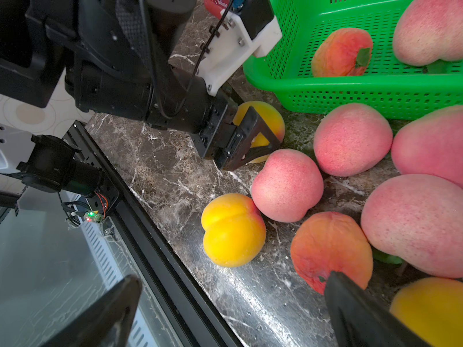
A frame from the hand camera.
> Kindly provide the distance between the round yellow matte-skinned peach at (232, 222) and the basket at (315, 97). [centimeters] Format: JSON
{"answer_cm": 17.7}
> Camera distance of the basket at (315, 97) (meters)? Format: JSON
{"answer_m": 0.246}
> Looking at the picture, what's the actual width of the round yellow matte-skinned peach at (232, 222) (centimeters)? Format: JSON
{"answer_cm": 7.0}
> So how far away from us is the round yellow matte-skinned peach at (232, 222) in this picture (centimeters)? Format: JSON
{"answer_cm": 21.5}
